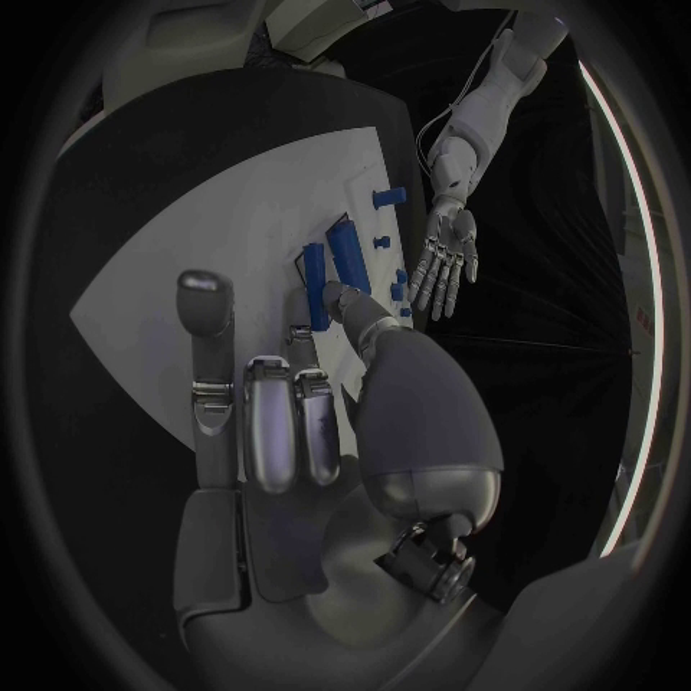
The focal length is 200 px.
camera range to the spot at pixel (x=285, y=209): 0.131 meters
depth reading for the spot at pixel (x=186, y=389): 0.085 meters
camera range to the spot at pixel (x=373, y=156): 0.241 meters
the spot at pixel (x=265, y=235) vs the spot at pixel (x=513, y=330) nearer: The spot at pixel (x=265, y=235)
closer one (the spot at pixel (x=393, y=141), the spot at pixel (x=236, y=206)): The spot at pixel (x=236, y=206)
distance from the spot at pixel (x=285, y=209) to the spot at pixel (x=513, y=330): 0.958 meters
